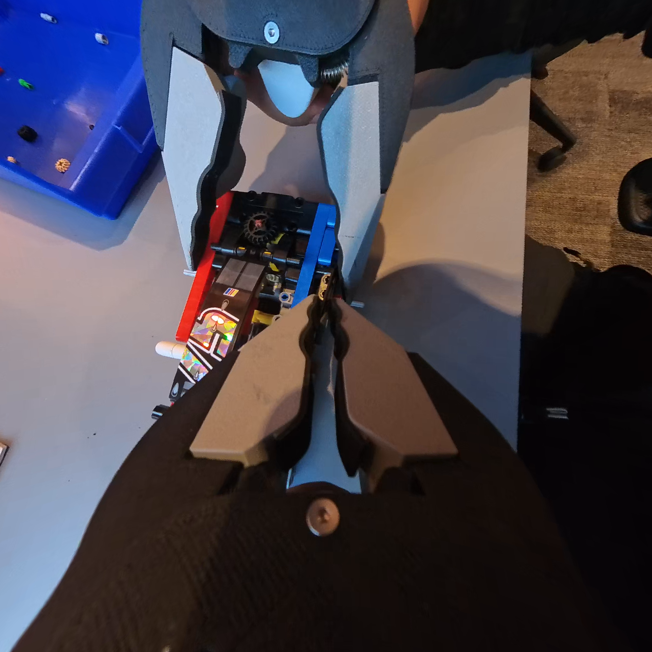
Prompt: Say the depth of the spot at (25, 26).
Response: 29.7 centimeters

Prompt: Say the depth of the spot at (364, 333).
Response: 10.4 centimeters

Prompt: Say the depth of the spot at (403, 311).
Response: 19.9 centimeters

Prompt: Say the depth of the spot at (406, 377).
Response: 8.5 centimeters

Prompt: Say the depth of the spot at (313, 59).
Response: 10.5 centimeters

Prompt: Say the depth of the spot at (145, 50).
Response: 11.1 centimeters

